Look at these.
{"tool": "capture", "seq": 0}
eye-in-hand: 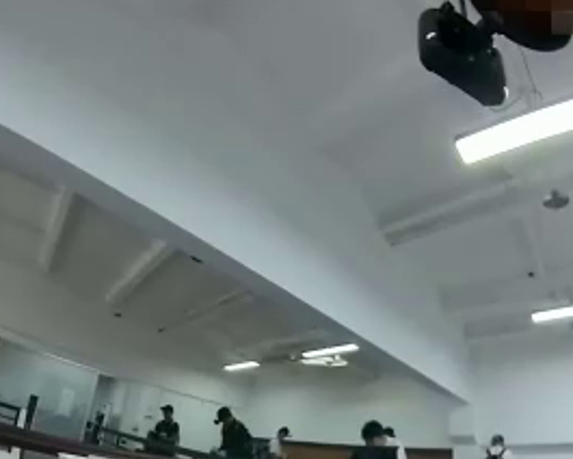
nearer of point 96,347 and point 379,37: point 379,37
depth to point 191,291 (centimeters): 552
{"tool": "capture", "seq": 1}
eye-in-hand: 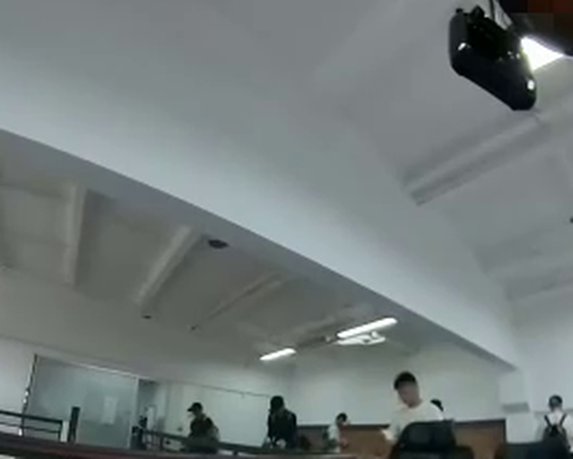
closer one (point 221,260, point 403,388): point 403,388
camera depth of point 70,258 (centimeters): 508
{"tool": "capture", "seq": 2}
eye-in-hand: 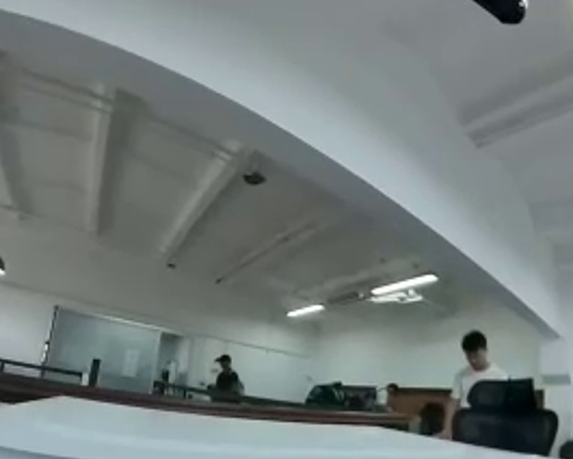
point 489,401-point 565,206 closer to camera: point 489,401
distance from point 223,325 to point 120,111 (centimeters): 396
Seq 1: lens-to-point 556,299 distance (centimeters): 390
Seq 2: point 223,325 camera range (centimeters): 595
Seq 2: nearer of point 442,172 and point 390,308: point 442,172
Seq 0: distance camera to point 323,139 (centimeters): 311
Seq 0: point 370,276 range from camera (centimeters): 310
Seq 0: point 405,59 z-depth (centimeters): 242
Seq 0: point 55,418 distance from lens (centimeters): 472
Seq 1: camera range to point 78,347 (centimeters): 528
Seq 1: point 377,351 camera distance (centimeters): 527
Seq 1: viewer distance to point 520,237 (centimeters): 363
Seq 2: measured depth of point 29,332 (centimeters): 470
